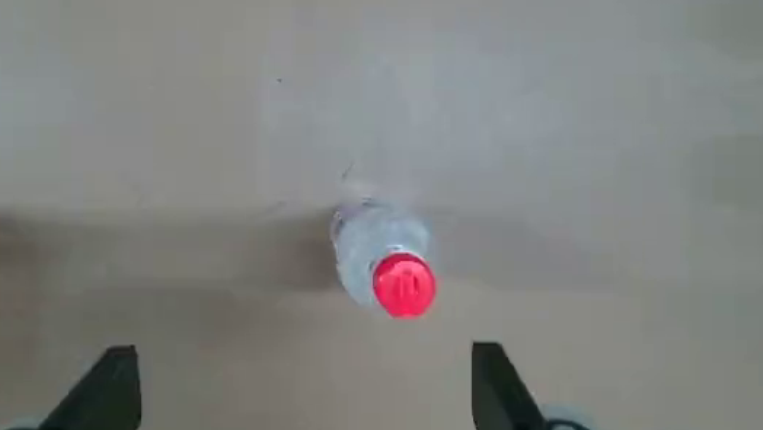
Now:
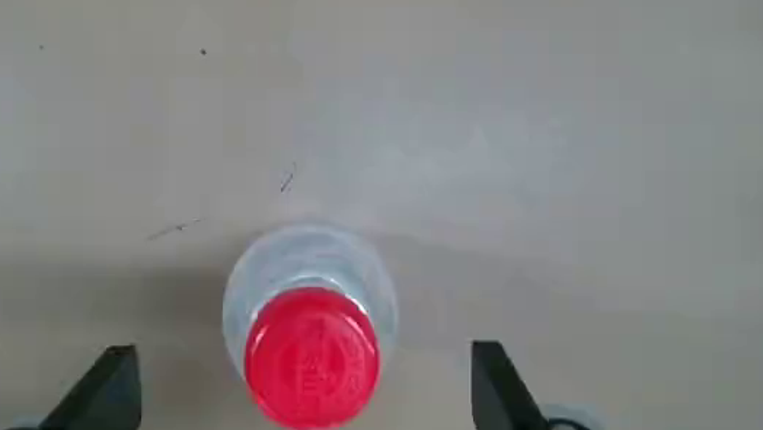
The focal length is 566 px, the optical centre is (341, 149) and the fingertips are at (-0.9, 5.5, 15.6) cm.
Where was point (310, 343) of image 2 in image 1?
[404, 279]
